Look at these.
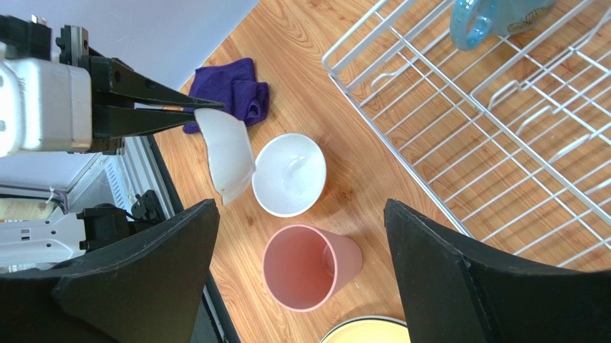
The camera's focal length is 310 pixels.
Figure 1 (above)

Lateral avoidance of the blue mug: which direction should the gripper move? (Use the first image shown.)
left

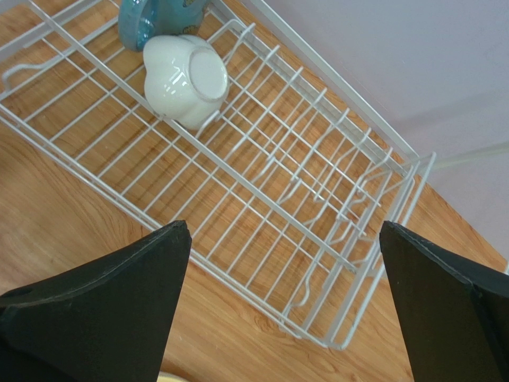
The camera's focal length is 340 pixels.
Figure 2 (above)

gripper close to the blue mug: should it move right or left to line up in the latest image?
left

